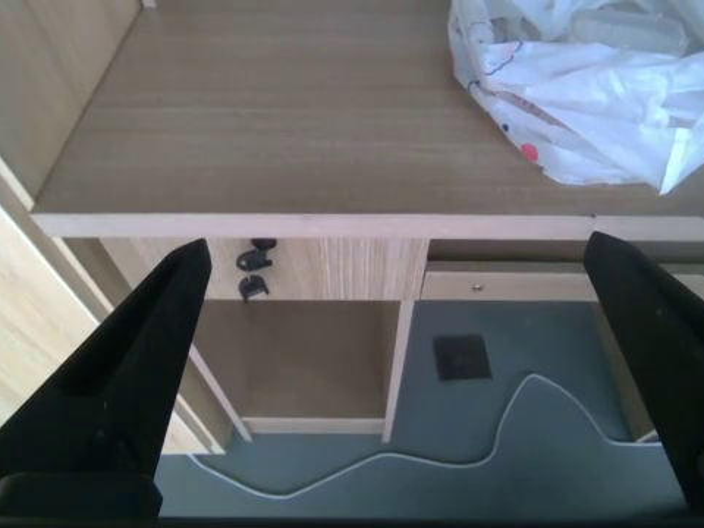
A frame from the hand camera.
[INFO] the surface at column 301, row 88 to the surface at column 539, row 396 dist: 84.1 centimeters.
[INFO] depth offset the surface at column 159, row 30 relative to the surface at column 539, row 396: -49.0 centimeters.
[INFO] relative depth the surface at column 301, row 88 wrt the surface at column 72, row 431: 38.9 centimeters.
